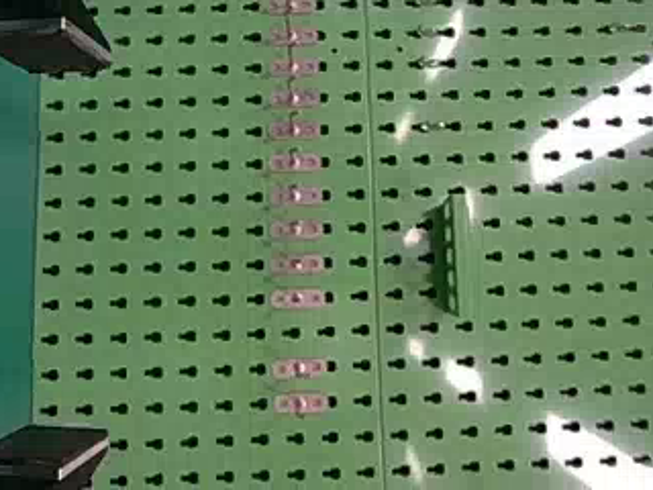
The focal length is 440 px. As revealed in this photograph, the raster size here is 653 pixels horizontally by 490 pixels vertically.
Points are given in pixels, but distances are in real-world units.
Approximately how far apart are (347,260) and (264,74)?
309mm

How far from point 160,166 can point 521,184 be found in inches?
21.63

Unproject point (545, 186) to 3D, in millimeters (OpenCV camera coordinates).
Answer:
(329, -87, 655)

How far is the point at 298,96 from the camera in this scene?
66.8cm

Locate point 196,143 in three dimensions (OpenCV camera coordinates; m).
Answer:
(-0.194, -0.151, 0.663)

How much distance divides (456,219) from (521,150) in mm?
188

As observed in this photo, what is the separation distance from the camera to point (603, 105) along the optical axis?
2.185ft

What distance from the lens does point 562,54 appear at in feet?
2.21

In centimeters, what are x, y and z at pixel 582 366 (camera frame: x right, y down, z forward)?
(37.2, 17.7, 62.9)

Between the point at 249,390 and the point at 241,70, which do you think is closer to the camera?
the point at 249,390

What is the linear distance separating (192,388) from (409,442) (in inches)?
12.50

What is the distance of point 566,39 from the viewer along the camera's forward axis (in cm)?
67.6

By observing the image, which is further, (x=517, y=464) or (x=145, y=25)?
(x=145, y=25)

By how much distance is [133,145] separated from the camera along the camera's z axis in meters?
0.66

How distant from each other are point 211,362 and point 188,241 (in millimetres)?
178

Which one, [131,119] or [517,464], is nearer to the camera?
[517,464]

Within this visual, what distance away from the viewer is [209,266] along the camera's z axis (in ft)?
2.12

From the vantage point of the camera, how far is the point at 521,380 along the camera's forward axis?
62.8 cm

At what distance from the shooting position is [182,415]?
0.62 meters

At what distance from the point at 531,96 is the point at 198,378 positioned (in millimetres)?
650

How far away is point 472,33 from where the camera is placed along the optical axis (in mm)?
681
